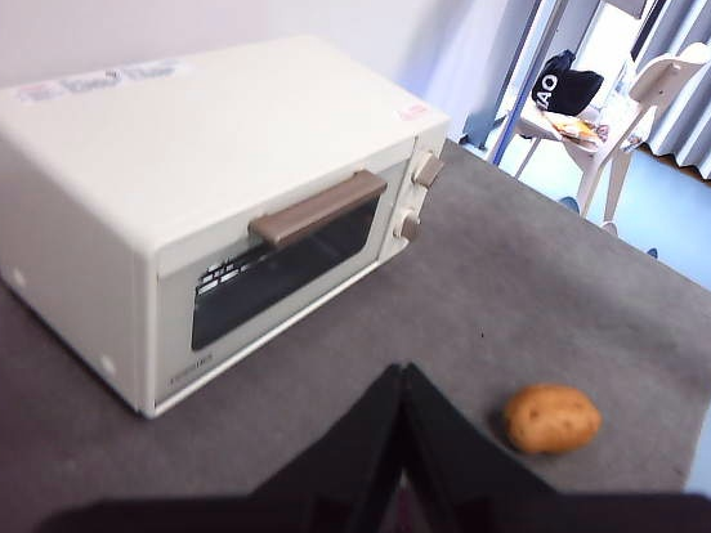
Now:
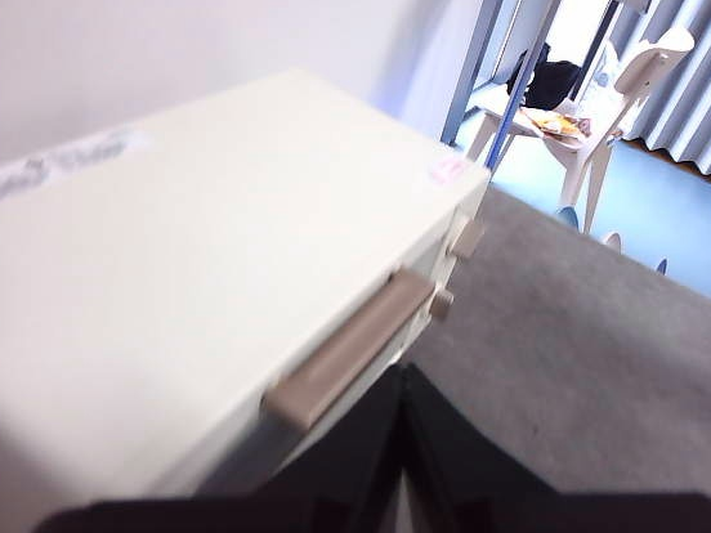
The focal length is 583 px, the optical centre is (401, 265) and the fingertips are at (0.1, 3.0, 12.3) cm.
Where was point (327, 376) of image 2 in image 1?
[296, 217]
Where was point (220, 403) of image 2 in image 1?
[212, 215]
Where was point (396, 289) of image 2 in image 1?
[357, 180]
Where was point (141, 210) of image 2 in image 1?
[180, 108]
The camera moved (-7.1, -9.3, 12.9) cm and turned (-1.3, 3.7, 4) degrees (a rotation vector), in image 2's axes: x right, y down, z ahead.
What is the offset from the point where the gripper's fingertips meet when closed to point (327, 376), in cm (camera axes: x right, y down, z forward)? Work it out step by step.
Same point in image 1: (296, 217)
Lens distortion: small
With the camera's turn undone = (296, 217) rotated by (1.3, -3.7, -4) degrees = (253, 212)
Parallax in y = 212 - 376 = -164 px
Pixels from centre = 212 - 265 = -53 px
Depth = (focal length * move down - pixels from centre * move ahead) / parallax = (583 * (-9.3) - (-53) * 12.9) / (-164) = (-5421.9 - (-683.7)) / (-164) = -4738.2 / (-164) = 28.9 cm
Right of the camera = (x - centre x) * depth / focal length = (327 - 401) * 28.9 / 583 = -3.7 cm
Down from the camera = (y - centre y) * depth / focal length = (376 - 265) * 28.9 / 583 = 5.5 cm
Offset = (right, down, depth) - fingertips = (-3.7, 5.5, 28.9) - (0.1, 3.0, 12.3) = (-3.8, 2.5, 16.6) cm
Is that point where the fingertips would close? no
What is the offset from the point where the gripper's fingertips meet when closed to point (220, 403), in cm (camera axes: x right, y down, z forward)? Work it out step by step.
Same point in image 1: (212, 215)
Lens distortion: small
With the camera's turn undone = (212, 215) rotated by (1.3, -3.7, -4) degrees = (165, 215)
Parallax in y = 215 - 403 = -188 px
Pixels from centre = 215 - 265 = -50 px
Depth = (focal length * move down - pixels from centre * move ahead) / parallax = (583 * (-9.3) - (-50) * 12.9) / (-188) = (-5421.9 - (-645)) / (-188) = -4776.9 / (-188) = 25.4 cm
Right of the camera = (x - centre x) * depth / focal length = (220 - 401) * 25.4 / 583 = -7.9 cm
Down from the camera = (y - centre y) * depth / focal length = (403 - 265) * 25.4 / 583 = 6.0 cm
Offset = (right, down, depth) - fingertips = (-7.9, 6.0, 25.4) - (0.1, 3.0, 12.3) = (-8.0, 3.0, 13.1) cm
Is that point where the fingertips would close? no
